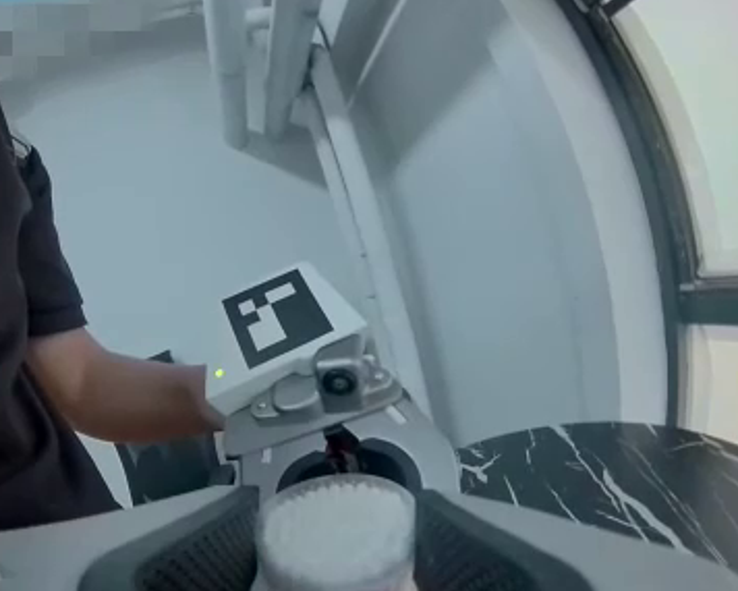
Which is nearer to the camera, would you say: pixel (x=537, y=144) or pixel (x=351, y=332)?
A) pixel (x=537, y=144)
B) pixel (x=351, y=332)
B
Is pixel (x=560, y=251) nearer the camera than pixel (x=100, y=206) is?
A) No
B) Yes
B
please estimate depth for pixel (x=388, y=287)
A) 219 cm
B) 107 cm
B
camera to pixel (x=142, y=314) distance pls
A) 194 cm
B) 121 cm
B
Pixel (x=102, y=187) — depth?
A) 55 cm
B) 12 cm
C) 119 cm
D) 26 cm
C
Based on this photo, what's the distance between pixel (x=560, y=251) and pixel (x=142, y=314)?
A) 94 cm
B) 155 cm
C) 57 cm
B
